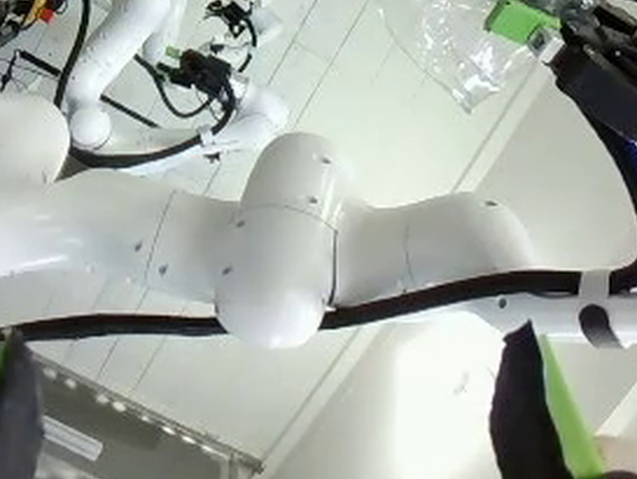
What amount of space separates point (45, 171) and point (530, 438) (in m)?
0.787

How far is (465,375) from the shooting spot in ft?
10.418

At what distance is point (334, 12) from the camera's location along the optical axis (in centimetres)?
356.9

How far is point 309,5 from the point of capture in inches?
139.95

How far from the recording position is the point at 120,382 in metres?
4.373

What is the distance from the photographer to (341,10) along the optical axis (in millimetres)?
3565

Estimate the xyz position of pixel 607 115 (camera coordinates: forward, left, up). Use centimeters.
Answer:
(45.2, -16.3, 6.5)

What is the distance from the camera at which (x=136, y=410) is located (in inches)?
176.05

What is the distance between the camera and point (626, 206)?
2676mm

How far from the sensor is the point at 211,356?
431.3cm

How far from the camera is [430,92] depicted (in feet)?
12.227

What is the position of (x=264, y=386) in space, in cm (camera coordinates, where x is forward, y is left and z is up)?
(443.0, 27.2, -78.0)

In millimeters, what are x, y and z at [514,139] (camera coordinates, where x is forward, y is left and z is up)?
(3704, -881, 432)

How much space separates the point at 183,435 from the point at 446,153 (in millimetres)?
2094

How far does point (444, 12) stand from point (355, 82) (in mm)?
3288
